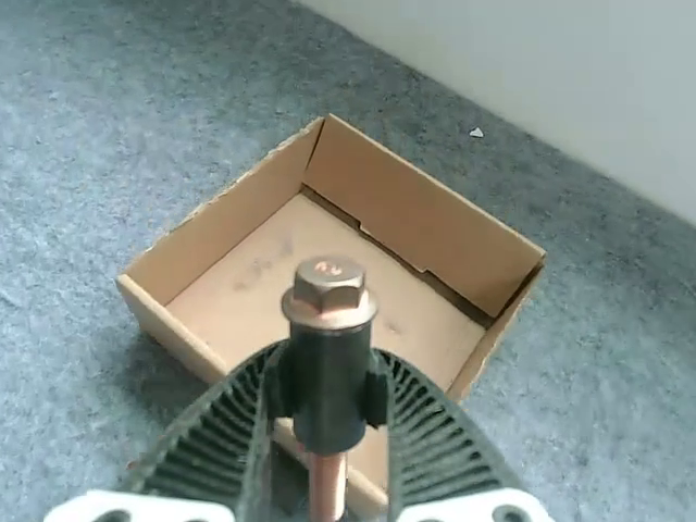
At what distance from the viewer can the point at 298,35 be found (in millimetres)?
413

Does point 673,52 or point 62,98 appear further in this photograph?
point 62,98

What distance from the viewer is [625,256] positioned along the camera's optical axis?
33.8cm

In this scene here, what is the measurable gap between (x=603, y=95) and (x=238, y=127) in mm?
255

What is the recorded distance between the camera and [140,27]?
0.389m

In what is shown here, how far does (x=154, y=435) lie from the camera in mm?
234

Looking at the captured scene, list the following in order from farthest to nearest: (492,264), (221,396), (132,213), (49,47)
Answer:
(49,47), (132,213), (492,264), (221,396)

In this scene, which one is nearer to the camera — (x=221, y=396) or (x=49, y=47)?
(x=221, y=396)

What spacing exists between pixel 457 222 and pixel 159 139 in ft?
0.677

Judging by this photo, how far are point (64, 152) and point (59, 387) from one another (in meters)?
0.156

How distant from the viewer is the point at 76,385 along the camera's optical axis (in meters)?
0.240

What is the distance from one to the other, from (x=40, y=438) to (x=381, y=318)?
0.175m

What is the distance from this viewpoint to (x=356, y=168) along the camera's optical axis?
29.7 centimetres

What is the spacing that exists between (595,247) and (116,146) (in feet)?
1.075

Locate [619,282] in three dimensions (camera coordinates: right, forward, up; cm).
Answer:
(17.1, 32.5, -1.4)

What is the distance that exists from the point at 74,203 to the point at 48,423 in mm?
130

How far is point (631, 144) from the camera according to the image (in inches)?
13.86

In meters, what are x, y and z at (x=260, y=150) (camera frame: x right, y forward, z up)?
(-0.069, 0.339, 0.077)

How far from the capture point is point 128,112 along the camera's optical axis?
0.340 metres

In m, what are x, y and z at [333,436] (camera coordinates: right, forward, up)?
(-0.007, 0.119, -0.043)

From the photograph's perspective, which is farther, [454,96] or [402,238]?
[454,96]

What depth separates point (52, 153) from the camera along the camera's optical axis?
31.1 centimetres

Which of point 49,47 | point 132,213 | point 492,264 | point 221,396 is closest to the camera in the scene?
point 221,396
